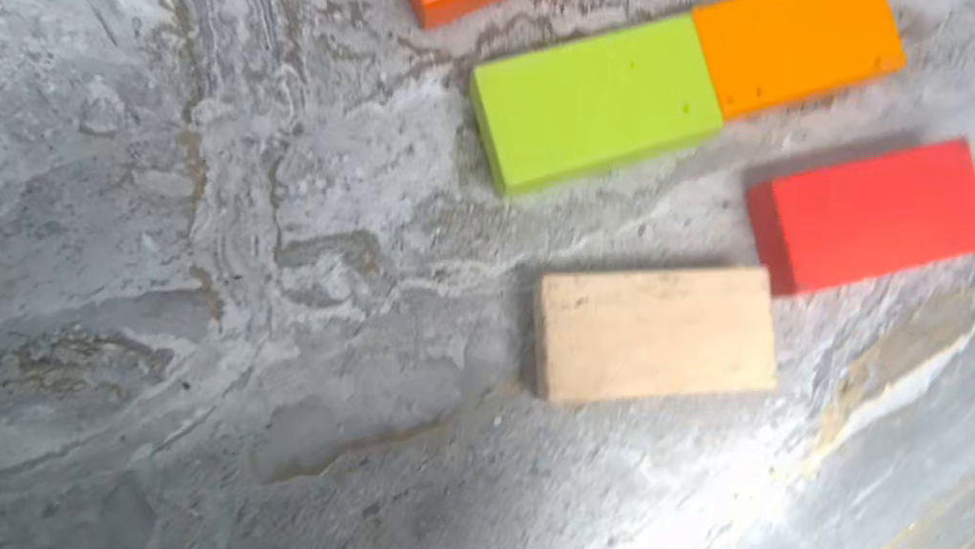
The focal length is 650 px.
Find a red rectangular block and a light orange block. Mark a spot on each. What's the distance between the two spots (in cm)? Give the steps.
Red rectangular block: at (870, 214), depth ~ 17.0 cm
Light orange block: at (800, 40), depth ~ 17.3 cm
Gap in the image plane ~ 4.7 cm
Depth gap = 17.3 - 17.0 = 0.3 cm
Total distance = sqrt(gap in the image plane**2 + depth gap**2) = sqrt(4.7**2 + 0.3**2) = 4.7 cm
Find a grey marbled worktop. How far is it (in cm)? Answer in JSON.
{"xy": [19, 247], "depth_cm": 15.3}
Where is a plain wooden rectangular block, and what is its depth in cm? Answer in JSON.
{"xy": [656, 335], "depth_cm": 16.1}
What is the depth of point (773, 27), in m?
0.172
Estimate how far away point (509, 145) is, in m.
0.159
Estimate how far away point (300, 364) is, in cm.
16.0
